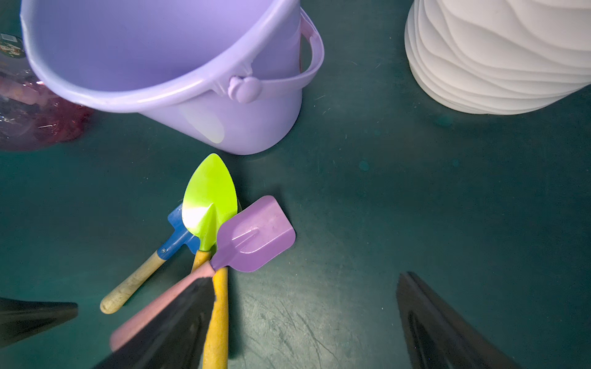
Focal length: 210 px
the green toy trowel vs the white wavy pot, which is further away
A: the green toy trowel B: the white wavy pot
A
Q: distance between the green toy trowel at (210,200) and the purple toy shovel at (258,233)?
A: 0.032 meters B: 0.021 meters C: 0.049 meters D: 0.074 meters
D
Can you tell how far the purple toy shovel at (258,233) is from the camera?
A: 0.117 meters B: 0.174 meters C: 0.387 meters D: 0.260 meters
D
